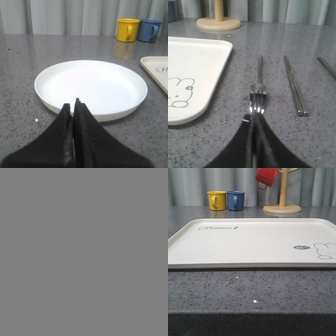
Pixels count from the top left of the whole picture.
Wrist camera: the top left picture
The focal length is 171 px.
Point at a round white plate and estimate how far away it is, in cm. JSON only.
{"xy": [90, 87], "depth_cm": 31.1}
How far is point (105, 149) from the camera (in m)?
0.07
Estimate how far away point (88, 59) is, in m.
0.45
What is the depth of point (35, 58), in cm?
44.8
